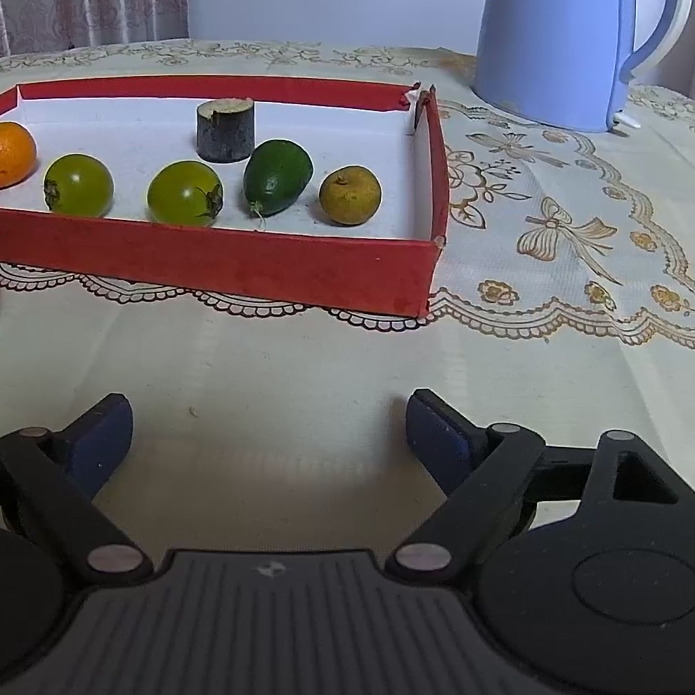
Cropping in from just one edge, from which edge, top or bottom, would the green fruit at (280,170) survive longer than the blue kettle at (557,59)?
top

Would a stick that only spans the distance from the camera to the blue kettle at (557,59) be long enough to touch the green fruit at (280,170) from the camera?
yes

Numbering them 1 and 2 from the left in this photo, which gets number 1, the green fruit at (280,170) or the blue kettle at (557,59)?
the green fruit

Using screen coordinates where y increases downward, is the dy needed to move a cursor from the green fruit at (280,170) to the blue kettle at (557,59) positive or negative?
negative

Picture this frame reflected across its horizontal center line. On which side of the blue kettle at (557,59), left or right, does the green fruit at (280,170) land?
left

